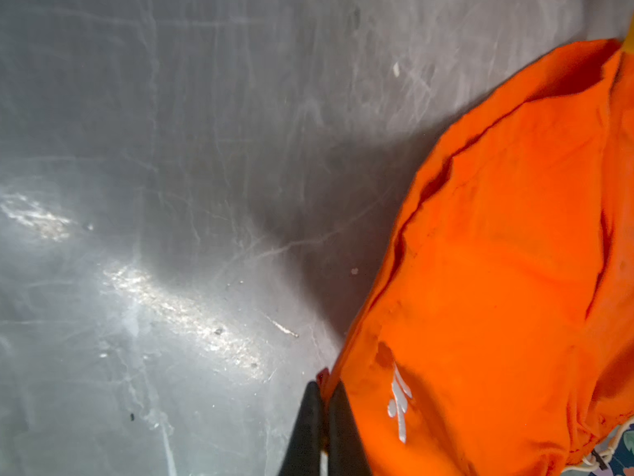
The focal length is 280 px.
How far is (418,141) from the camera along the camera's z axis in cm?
15.7

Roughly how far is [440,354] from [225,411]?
0.500 ft

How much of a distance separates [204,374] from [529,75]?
0.847ft

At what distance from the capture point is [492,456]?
0.279m

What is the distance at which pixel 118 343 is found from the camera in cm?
12.7

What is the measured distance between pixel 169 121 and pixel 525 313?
286 millimetres

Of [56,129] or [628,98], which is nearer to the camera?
[56,129]

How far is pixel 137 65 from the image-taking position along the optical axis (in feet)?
0.340

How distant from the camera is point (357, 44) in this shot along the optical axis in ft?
0.427

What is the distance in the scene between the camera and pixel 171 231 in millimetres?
123

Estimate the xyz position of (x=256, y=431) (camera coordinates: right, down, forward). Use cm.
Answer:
(-3.7, 11.2, 17.1)

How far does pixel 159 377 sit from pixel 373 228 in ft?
0.437

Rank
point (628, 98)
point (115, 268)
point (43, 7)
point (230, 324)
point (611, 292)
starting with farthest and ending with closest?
point (611, 292), point (628, 98), point (230, 324), point (115, 268), point (43, 7)

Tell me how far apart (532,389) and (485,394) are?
0.240 feet

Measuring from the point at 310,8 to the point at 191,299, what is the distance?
0.134m

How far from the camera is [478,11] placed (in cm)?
14.9

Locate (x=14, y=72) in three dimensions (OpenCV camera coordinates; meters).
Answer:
(-0.098, -0.050, 0.093)

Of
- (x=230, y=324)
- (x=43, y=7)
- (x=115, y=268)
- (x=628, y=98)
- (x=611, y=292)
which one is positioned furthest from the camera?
(x=611, y=292)

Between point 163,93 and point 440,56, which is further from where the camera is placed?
point 440,56

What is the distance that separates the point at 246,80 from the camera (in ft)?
0.387

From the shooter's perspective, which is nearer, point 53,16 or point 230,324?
point 53,16

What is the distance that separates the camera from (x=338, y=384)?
0.089m

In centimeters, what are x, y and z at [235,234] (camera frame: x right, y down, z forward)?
(-3.9, -0.1, 13.3)
